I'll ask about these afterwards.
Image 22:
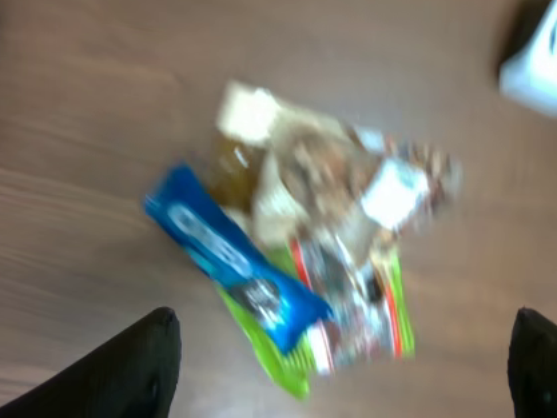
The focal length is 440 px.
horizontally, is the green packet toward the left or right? right
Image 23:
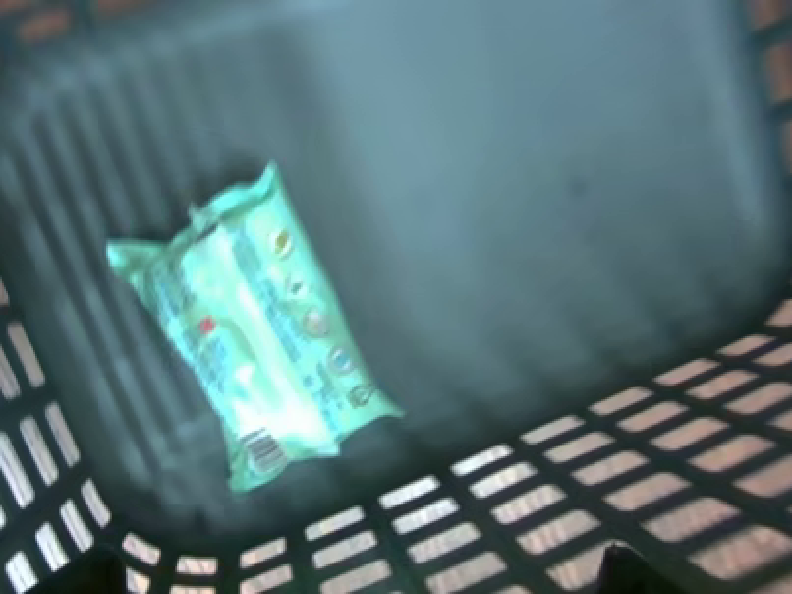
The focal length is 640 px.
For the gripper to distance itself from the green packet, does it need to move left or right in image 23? right
